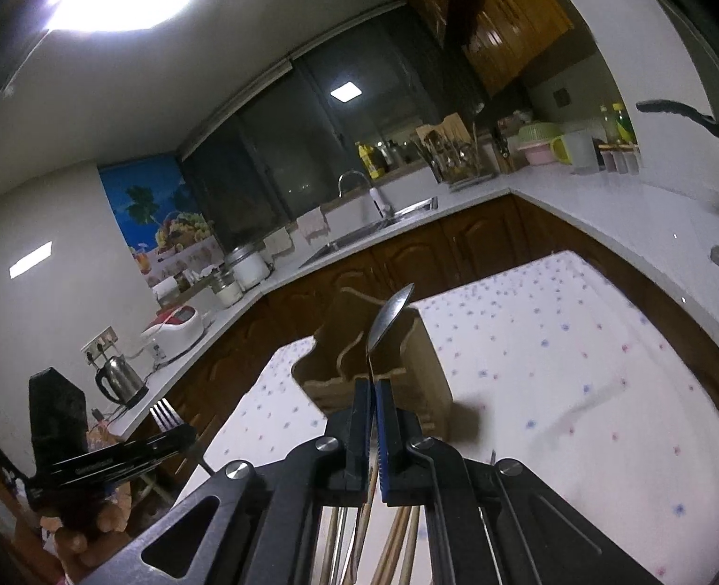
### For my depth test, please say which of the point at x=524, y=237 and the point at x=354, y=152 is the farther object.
point at x=354, y=152

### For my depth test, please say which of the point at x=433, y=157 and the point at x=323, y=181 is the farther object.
point at x=323, y=181

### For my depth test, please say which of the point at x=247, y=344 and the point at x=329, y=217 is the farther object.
point at x=329, y=217

